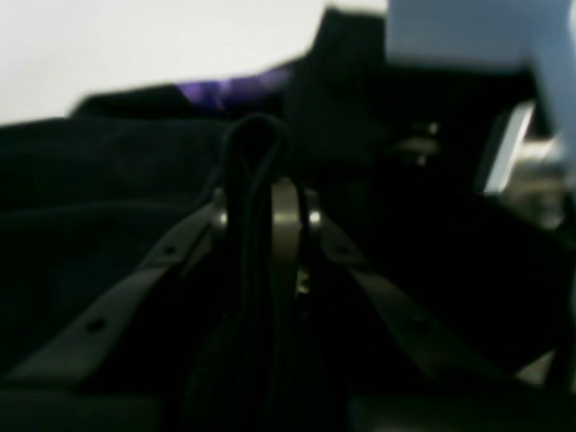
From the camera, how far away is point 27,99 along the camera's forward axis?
175mm

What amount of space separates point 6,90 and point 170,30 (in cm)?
10.2

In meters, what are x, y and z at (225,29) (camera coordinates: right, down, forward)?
(-0.038, -0.111, 0.193)

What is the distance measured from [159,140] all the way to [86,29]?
11.3 cm

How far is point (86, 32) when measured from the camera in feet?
0.623

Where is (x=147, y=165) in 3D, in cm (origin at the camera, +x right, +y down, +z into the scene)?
(-6.4, -2.3, 14.3)

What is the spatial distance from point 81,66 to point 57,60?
0.016 meters

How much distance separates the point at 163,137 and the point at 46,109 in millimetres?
88

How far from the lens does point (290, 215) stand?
0.329 ft

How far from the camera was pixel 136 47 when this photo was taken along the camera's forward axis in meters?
0.188

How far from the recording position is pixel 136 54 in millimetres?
186

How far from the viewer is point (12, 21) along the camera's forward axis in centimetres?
19.1

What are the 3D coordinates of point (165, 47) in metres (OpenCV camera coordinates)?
(-0.073, -0.100, 0.188)

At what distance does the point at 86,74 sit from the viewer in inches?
7.15

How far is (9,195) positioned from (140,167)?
6.1cm

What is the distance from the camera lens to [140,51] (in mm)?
187

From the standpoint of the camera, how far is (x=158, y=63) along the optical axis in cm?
18.5

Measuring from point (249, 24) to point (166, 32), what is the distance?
0.050m
